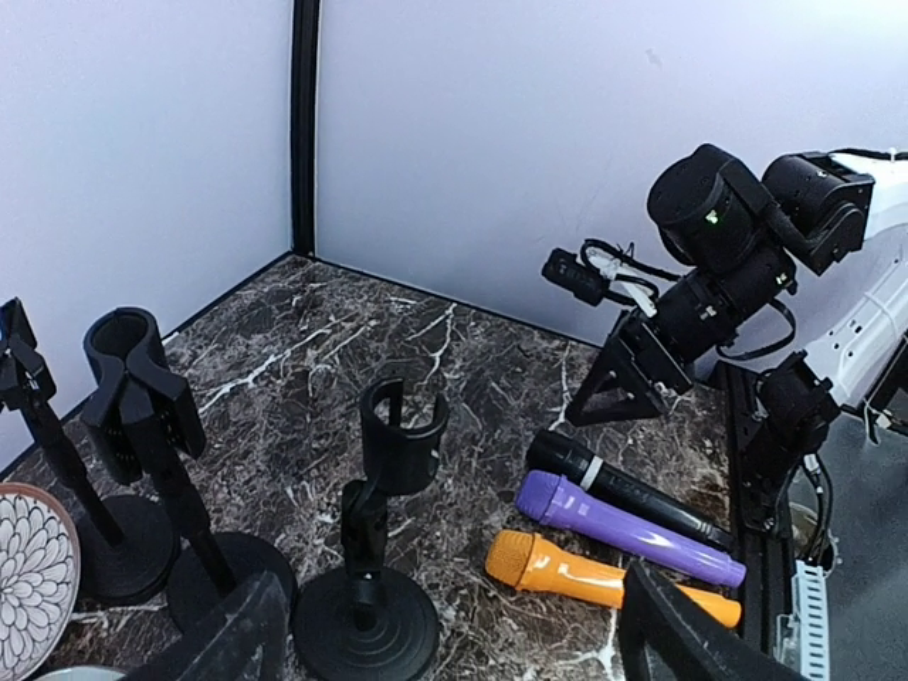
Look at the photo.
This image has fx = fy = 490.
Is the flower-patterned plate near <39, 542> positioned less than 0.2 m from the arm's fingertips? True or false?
False
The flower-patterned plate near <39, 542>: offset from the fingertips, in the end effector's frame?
0.368 m to the left, then 0.203 m down, then 0.143 m forward
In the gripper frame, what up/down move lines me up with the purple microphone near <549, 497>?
0.195 m down
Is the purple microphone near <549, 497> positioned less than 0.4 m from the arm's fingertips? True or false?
True
